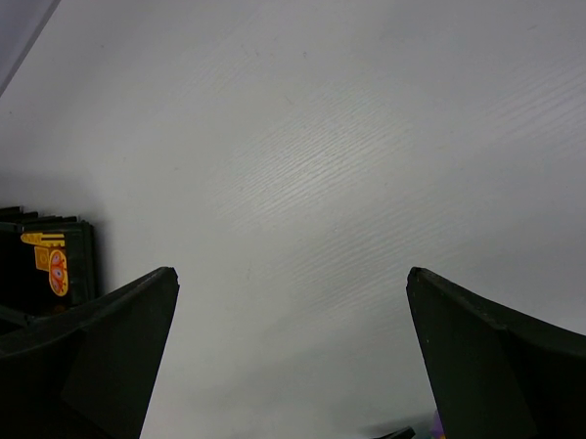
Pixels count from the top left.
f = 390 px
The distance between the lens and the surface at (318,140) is 326 millimetres.
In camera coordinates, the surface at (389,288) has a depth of 314 millimetres.
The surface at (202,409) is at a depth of 448 millimetres.
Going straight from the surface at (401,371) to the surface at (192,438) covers 296 millimetres.
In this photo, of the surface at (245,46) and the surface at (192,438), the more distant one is the surface at (192,438).
